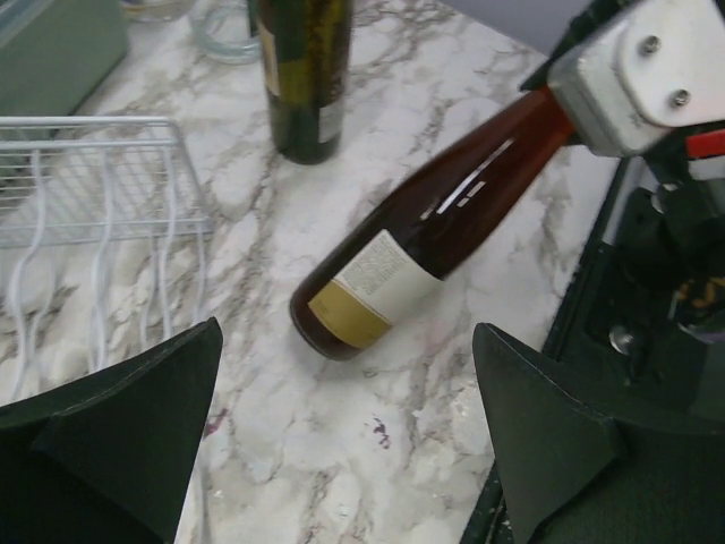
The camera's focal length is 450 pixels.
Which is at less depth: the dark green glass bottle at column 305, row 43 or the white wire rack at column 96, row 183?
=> Closer: the dark green glass bottle
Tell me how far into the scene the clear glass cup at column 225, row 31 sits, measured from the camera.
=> It's 0.522 metres away.
